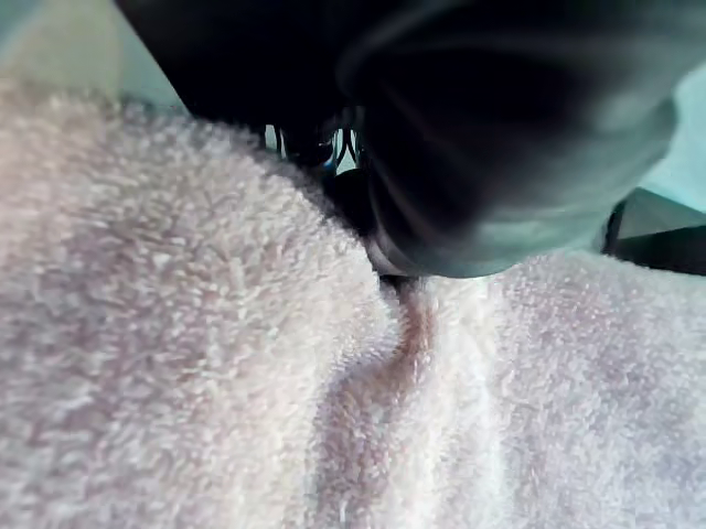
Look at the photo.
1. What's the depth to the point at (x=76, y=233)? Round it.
Somewhere near 8cm.
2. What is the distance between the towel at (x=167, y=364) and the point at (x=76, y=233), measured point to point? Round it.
approx 4cm
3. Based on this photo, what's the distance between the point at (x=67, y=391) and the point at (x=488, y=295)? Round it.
roughly 9cm
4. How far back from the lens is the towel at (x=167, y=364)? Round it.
Maybe 7cm.
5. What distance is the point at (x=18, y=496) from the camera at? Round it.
Estimated at 6cm.
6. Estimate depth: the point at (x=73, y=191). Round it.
Its depth is about 8cm.
